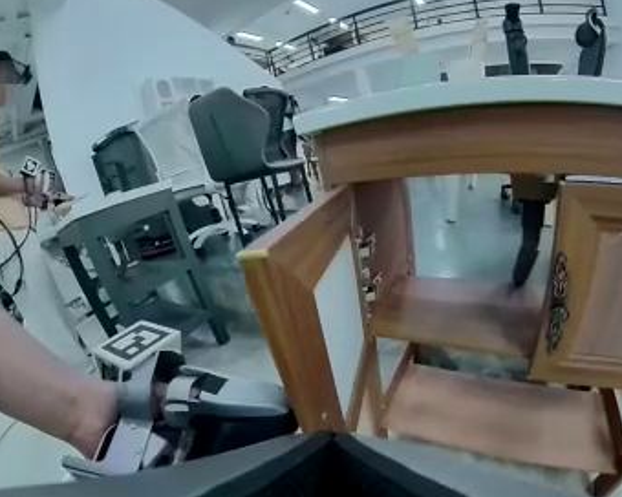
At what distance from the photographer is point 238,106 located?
3.913ft

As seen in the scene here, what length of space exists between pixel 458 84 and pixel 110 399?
1.368ft

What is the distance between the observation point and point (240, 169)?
1.35 meters

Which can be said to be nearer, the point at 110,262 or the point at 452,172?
the point at 452,172

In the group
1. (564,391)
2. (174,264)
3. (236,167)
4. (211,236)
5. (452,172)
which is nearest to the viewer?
(452,172)

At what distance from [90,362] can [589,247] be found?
6.695ft

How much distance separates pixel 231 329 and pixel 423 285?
3.464ft

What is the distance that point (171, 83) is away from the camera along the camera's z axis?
10.214 feet

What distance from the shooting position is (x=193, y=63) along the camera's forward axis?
3.39 meters

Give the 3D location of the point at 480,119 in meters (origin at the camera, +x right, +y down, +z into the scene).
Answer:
(0.170, -0.140, 0.254)

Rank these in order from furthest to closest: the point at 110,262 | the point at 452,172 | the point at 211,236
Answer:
the point at 211,236, the point at 110,262, the point at 452,172

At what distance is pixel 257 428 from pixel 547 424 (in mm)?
657

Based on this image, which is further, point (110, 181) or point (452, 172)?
point (110, 181)

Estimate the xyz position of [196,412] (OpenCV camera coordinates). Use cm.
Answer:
(-9.2, 12.3, 18.5)

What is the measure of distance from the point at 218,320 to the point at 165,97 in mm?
3124

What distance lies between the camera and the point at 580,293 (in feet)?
0.79

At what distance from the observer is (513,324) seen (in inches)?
15.00

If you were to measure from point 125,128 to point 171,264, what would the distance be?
52.93 inches

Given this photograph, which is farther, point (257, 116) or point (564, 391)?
point (257, 116)

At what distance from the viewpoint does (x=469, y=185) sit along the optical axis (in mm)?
2168

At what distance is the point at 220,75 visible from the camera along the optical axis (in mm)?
3787

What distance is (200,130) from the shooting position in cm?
130.1

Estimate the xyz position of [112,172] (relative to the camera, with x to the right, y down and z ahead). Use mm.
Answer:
(-1517, -631, 1942)
